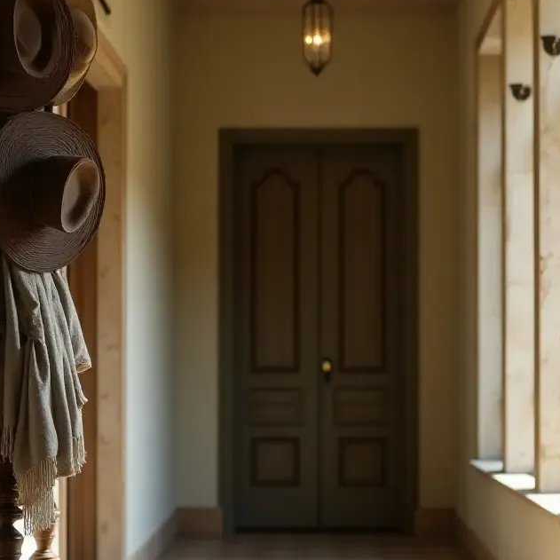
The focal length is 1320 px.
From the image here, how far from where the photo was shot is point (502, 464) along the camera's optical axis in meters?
7.46

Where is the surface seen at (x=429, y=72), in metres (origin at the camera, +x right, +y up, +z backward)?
(1.09, 1.52, -9.78)

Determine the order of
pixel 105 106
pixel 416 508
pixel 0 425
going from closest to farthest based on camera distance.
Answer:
pixel 0 425
pixel 105 106
pixel 416 508

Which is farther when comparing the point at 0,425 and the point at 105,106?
the point at 105,106

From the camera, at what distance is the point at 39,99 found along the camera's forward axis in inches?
158

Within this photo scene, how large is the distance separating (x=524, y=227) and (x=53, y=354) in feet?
13.3

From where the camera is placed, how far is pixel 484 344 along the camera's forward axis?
27.1 ft

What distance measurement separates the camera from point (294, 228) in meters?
9.93

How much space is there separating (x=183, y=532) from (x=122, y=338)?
2.79 metres

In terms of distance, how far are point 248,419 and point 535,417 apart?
3.81 meters

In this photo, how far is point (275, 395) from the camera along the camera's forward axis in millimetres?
9883

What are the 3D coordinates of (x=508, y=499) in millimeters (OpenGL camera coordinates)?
(1220, -1167, -6985)

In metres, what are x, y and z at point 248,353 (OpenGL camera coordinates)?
(-0.24, -0.55, -9.89)

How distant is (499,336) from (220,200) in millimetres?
2496

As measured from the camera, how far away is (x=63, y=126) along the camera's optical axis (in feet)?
13.6

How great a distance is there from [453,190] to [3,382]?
636 centimetres

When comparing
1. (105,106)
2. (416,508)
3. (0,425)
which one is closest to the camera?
(0,425)

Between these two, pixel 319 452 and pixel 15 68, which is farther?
pixel 319 452

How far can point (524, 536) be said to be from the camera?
6452 mm

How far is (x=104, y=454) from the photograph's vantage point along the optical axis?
713 cm

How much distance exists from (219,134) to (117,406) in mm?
3144

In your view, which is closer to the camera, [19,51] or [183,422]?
[19,51]

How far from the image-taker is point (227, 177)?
975 cm
